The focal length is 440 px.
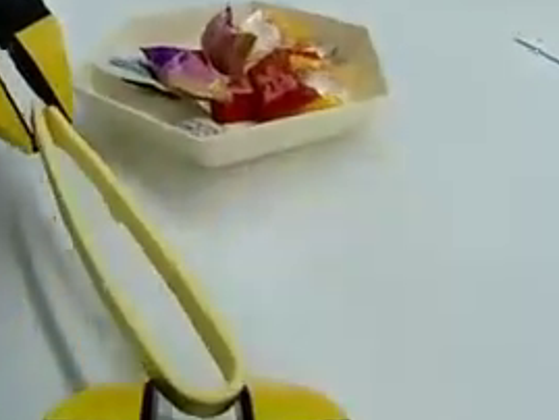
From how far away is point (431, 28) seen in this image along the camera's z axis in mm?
429

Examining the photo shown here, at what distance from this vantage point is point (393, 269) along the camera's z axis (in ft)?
0.634

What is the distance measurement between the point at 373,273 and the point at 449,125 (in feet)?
0.480

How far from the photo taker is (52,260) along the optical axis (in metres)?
0.183

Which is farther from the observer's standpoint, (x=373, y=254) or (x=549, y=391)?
(x=373, y=254)

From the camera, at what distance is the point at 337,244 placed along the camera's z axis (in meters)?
0.203

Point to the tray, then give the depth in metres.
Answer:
[229,144], 0.211 metres

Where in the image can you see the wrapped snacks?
[235,69]

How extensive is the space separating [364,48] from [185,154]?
0.544 ft

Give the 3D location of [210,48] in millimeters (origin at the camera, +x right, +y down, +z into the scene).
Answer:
(-44, -108, 278)

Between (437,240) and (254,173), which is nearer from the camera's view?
(437,240)

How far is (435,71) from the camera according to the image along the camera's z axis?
34.6cm

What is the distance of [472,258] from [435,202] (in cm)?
4.0

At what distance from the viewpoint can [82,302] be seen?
0.169 metres

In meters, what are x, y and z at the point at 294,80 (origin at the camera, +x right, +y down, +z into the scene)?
(0.010, -0.075, 0.246)

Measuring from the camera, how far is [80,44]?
366 mm

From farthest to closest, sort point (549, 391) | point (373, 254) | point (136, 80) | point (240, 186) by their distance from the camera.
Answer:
1. point (136, 80)
2. point (240, 186)
3. point (373, 254)
4. point (549, 391)

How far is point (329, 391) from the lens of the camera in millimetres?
150

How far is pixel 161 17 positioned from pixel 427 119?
228mm
